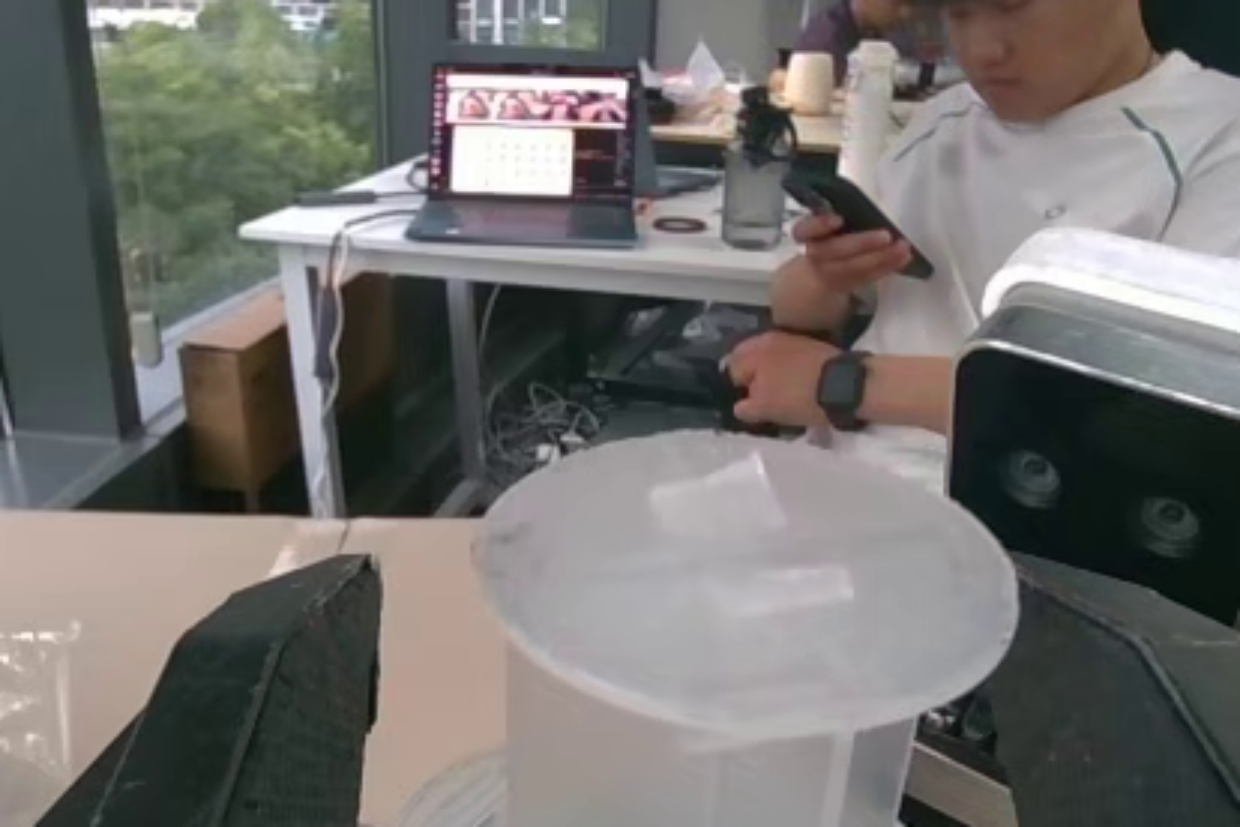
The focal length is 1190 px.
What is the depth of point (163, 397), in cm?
146.6
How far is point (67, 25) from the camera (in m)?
1.18
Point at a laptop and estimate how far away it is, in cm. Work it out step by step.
Pixel: (537, 154)
Opposite edges: (428, 152), (632, 156)
Size in the image = sqrt((632 - 428)**2 + (156 - 152)**2) = 204 px
Actual size ~ 25.8 cm
Depth = focal length * actual size / size in the image = 1190 * 25.8 / 204 = 150.5 cm
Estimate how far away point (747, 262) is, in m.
1.34
